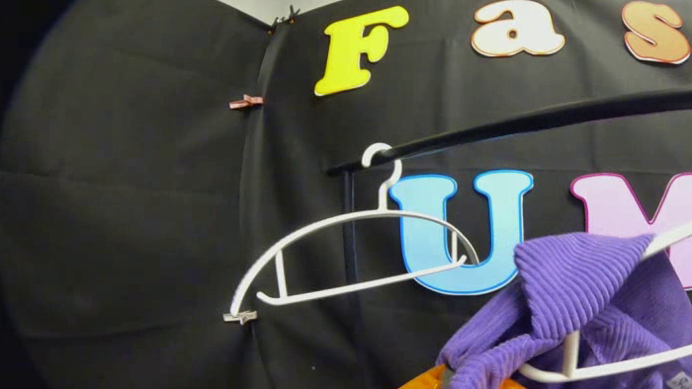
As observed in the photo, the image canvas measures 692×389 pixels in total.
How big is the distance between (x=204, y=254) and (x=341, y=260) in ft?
1.393

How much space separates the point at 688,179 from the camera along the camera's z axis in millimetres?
318

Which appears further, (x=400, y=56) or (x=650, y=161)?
(x=400, y=56)

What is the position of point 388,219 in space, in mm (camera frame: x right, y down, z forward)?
(101, 69, 756)

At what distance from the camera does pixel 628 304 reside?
0.107 m

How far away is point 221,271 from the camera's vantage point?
90.4 centimetres

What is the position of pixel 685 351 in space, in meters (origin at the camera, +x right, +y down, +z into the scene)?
(0.171, 0.098, 0.072)

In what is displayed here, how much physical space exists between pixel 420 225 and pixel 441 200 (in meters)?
0.082

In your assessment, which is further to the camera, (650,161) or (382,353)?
(382,353)

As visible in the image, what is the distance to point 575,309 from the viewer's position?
0.089 metres

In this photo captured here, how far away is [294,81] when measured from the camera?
964mm

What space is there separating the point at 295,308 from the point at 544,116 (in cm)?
91.7

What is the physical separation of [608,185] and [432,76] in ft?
1.665

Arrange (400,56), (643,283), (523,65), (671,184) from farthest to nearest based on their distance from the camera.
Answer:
(400,56), (523,65), (671,184), (643,283)

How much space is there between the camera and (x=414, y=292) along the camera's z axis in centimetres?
71.5

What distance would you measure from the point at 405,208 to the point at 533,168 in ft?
1.005

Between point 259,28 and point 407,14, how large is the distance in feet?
1.924

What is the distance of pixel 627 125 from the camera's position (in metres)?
0.428

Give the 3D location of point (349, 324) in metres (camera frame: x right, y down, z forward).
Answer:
(-0.012, 0.403, 0.820)

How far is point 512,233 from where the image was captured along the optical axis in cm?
58.9

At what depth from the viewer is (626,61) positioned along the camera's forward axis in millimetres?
461

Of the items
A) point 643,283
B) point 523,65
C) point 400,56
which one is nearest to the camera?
point 643,283
